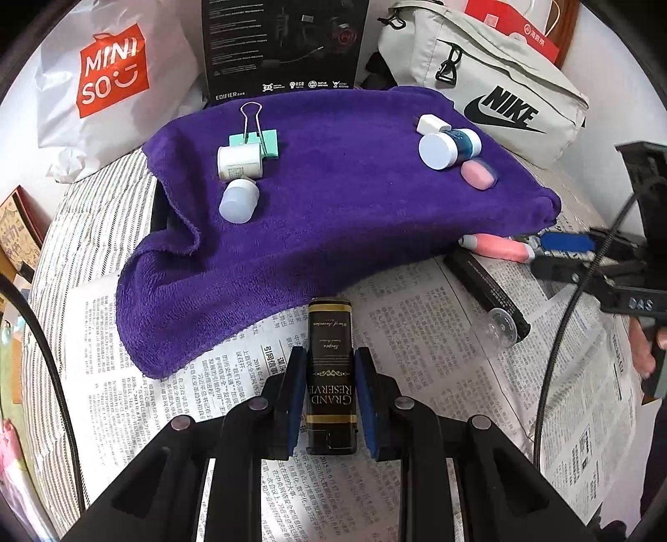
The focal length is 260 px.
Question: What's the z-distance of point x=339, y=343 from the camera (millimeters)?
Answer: I'd estimate 119 millimeters.

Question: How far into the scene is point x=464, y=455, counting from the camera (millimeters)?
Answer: The camera is 60 millimeters from point x=464, y=455.

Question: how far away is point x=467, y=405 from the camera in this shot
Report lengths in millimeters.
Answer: Estimated at 118 millimeters.

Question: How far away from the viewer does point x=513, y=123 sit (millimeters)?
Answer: Estimated at 240 millimeters.

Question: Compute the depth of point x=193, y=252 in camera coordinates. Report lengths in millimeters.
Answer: 129 millimeters, roughly.

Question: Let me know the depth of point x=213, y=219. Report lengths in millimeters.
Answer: It's roughly 157 millimeters from the lens.

